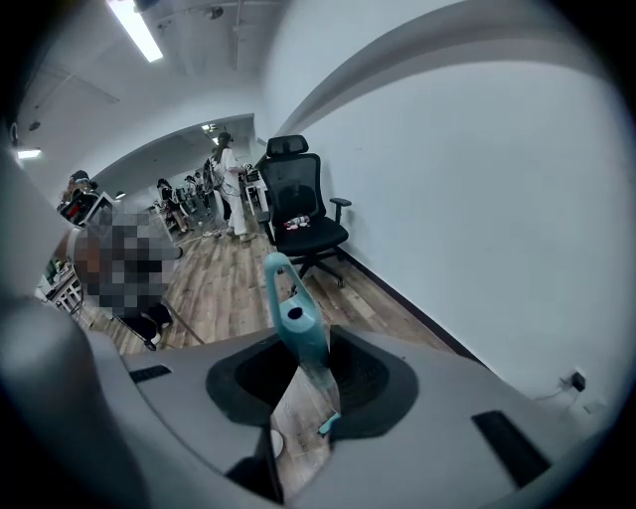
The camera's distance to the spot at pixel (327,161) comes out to one hundred twenty-five centimetres.
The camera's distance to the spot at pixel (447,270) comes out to sixty centimetres.
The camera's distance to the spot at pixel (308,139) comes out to one hundred thirty-nine centimetres.
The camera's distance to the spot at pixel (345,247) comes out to one hundred forty-eight centimetres.
